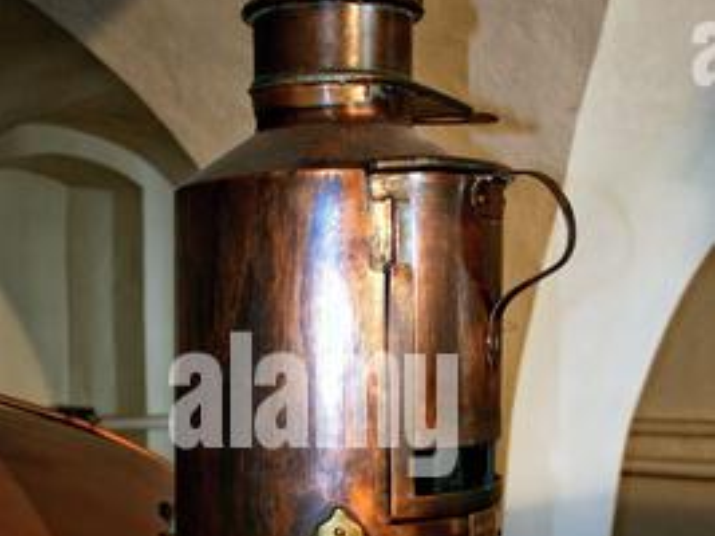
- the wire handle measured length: 0.21 m
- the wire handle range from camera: 1.77 m
